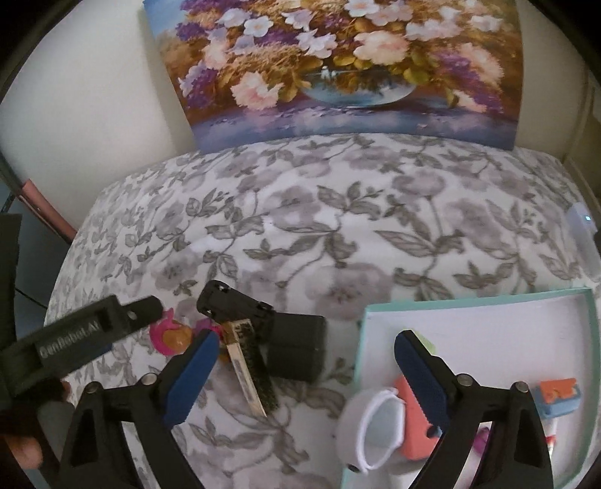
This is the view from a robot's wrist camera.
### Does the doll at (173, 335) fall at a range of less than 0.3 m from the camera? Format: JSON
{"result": true}

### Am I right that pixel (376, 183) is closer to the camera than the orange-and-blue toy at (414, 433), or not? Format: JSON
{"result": false}

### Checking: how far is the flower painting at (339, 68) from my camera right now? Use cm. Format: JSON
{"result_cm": 23.4}

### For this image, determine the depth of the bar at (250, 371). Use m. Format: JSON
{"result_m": 0.158}

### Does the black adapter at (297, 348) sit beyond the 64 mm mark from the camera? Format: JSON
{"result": true}

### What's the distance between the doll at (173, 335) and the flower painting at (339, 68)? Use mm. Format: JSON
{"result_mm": 371}

